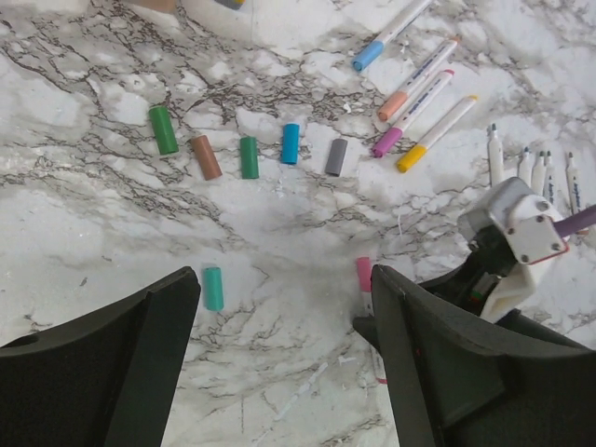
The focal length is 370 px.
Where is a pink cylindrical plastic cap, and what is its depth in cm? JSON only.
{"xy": [394, 134], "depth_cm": 32.7}
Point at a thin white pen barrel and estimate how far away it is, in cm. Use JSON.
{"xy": [453, 115], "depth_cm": 36.1}
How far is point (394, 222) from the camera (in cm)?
34.6
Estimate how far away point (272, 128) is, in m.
0.286
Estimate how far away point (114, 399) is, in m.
0.081
